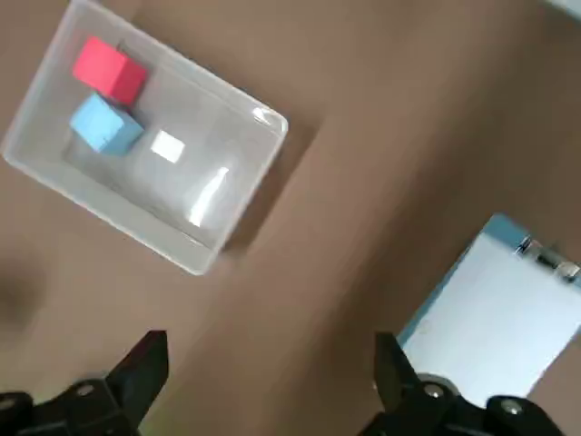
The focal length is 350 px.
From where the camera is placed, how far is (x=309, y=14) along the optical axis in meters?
0.528

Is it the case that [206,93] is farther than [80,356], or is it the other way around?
[80,356]

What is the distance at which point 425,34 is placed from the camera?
52.1 centimetres

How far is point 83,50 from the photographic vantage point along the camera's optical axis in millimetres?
490

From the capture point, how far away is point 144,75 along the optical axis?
0.541 metres

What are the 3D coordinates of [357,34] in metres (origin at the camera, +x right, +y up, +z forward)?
(0.098, 0.284, 0.527)

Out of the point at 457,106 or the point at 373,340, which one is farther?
the point at 373,340

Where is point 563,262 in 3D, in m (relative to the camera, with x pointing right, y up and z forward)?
(0.420, -0.060, 0.541)

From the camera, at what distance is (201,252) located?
54.4 cm

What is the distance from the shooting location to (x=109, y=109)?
0.500 m

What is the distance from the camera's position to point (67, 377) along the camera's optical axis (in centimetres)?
61.6

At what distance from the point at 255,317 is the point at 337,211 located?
220mm

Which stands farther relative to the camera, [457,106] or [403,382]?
[457,106]

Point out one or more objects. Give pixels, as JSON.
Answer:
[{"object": "clear bin", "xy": [235, 217]}]

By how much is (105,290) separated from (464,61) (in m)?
0.678

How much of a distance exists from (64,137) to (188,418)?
510 mm

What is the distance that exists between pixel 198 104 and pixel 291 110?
14.7 centimetres

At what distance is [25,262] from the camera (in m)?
0.597
